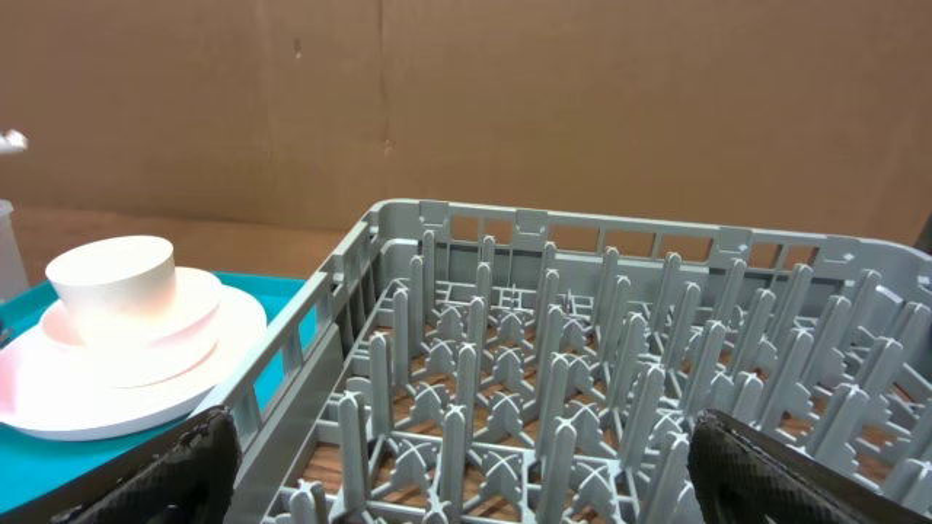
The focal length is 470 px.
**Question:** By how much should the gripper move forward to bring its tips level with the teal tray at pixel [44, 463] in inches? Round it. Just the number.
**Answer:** 5

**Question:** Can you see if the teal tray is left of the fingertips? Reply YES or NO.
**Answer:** YES.

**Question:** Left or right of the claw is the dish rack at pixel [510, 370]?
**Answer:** right

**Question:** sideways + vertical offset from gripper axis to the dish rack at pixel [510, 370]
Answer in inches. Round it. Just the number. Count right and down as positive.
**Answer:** (1, 6)

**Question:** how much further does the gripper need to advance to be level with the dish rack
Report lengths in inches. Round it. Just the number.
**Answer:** 9

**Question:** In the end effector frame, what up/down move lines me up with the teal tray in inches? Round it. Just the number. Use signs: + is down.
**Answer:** 6

